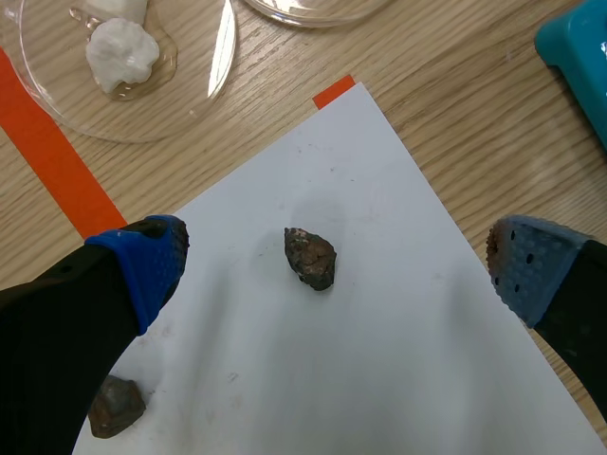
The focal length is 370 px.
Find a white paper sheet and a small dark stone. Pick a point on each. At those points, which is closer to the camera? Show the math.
White paper sheet: pixel (408, 359), depth: about 16.6 cm
Small dark stone: pixel (310, 255), depth: about 14.2 cm
Compare the depths: 14.2 < 16.6
Closer to the camera: small dark stone
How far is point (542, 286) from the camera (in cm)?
8.8
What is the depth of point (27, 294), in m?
0.06
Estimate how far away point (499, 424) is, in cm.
16.8
